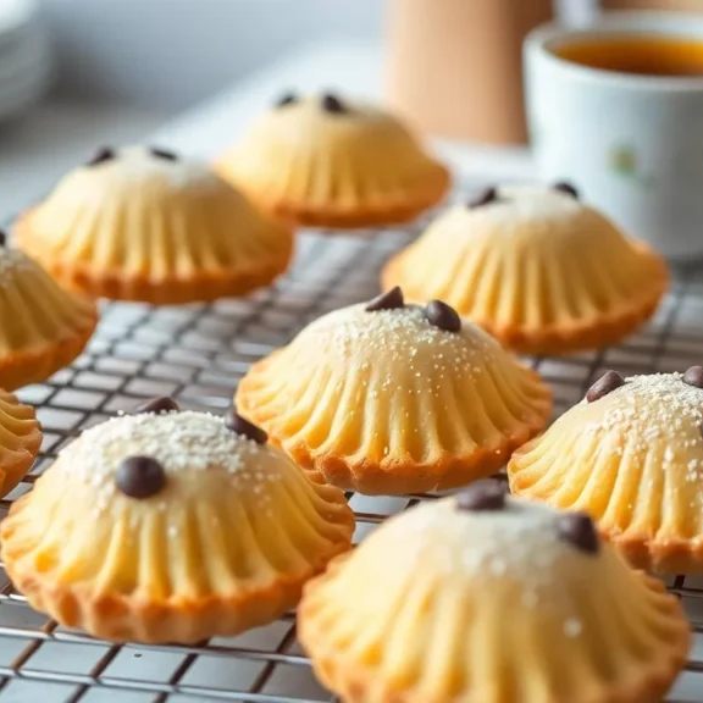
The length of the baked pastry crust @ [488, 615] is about 7.8cm.
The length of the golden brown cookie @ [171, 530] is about 7.6cm.
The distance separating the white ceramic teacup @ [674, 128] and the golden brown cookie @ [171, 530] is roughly 22.5cm.
